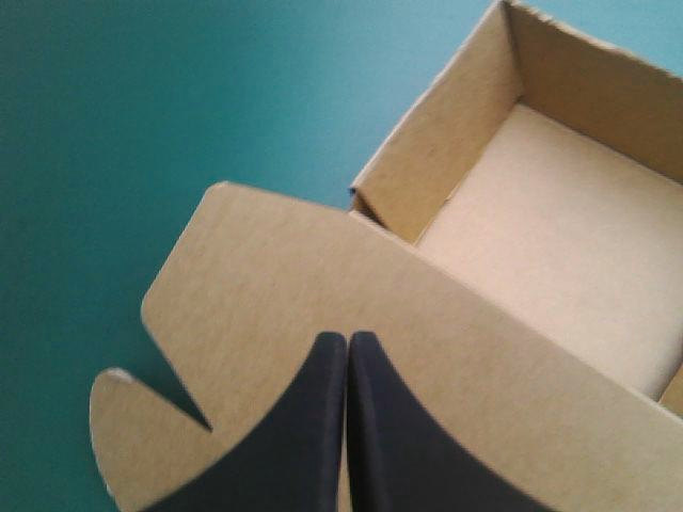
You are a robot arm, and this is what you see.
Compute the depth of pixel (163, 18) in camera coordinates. 54.1 centimetres
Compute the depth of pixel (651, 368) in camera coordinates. 38.6 centimetres
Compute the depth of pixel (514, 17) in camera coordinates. 35.1 centimetres
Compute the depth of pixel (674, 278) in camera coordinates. 40.6 centimetres
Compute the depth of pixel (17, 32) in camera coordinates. 55.4 centimetres
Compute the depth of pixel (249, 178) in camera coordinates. 46.9 centimetres
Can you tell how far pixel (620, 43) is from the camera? 48.3 centimetres
